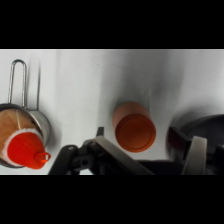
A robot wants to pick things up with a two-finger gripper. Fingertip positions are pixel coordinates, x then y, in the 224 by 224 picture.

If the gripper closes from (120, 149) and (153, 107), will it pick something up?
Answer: Yes

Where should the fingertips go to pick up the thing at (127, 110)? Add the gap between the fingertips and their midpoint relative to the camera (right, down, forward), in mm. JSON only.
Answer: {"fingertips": [[109, 134], [155, 115]], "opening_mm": 82, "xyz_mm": [33, 20, 201]}

